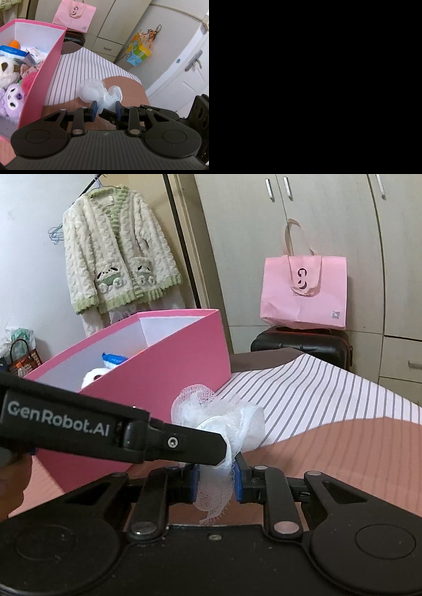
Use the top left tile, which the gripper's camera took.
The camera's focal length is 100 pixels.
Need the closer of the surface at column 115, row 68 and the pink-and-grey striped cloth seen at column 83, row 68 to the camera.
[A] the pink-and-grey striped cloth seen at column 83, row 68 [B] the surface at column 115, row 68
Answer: [A]
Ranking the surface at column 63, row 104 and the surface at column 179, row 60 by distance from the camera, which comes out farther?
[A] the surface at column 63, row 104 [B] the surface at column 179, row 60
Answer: [B]
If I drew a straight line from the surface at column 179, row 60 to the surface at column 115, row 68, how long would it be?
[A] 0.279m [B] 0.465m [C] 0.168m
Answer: [B]
